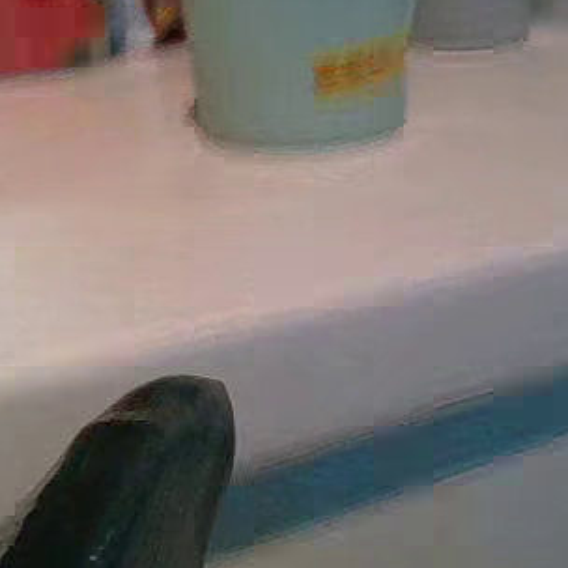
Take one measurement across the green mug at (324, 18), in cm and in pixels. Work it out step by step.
Actual span ≈ 7.9 cm
Opposite edges: (185, 18), (411, 18)
Apparent span = 411 - 185 = 226 px
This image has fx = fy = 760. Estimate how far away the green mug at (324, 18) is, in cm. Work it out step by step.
Distance = focal length × actual span / apparent span = 760 × 7.9 / 226 = 26.6 cm
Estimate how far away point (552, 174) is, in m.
0.233
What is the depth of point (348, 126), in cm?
26.5
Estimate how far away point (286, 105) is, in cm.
25.6
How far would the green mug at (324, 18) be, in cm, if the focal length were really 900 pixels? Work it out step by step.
Distance = focal length × actual span / apparent span = 900 × 7.9 / 226 = 31.5 cm
